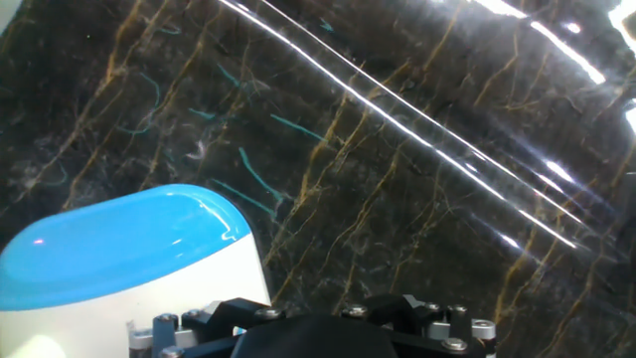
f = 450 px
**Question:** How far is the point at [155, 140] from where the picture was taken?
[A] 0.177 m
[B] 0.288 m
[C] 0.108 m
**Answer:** [B] 0.288 m

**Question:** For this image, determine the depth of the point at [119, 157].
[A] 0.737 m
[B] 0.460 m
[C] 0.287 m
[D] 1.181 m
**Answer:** [C] 0.287 m

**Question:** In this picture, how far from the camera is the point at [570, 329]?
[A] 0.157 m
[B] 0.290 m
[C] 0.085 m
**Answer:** [B] 0.290 m

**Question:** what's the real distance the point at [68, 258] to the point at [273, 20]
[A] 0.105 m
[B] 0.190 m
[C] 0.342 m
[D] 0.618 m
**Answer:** [B] 0.190 m

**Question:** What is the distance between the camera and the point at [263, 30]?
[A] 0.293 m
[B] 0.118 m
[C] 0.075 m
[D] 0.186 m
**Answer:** [A] 0.293 m

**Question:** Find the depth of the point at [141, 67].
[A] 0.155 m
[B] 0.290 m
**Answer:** [B] 0.290 m

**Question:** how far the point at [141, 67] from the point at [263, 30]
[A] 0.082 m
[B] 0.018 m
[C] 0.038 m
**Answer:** [A] 0.082 m

